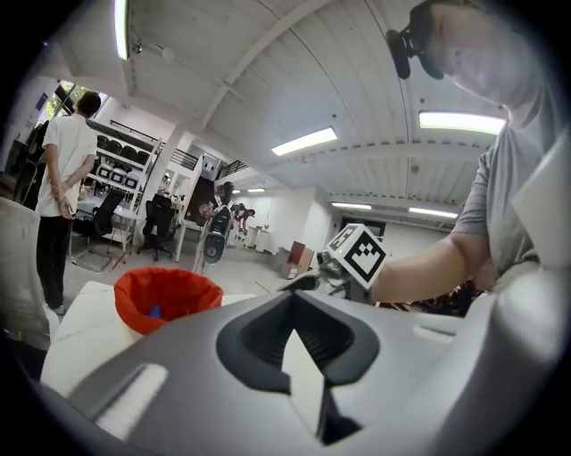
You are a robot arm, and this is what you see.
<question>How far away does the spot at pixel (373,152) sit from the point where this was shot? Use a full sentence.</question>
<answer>Relative to the camera, the spot at pixel (373,152) sits at a depth of 1.81 m.</answer>
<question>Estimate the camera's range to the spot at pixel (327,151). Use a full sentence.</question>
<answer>The image puts the spot at pixel (327,151) at a depth of 2.42 m.</answer>
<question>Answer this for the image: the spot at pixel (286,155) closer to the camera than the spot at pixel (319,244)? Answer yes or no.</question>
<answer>Yes.</answer>
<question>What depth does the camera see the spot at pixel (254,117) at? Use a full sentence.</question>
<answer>By my estimate, the spot at pixel (254,117) is 1.96 m from the camera.</answer>
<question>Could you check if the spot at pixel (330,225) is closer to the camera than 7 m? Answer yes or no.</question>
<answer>Yes.</answer>
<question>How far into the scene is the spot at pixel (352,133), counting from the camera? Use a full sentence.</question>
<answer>Relative to the camera, the spot at pixel (352,133) sits at a depth of 1.76 m.</answer>
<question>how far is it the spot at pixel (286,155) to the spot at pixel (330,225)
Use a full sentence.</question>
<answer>The distance from the spot at pixel (286,155) to the spot at pixel (330,225) is 3.11 m.</answer>
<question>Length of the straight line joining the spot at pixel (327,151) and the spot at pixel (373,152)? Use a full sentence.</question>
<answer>Measured in 3D, the distance from the spot at pixel (327,151) to the spot at pixel (373,152) is 0.90 m.</answer>
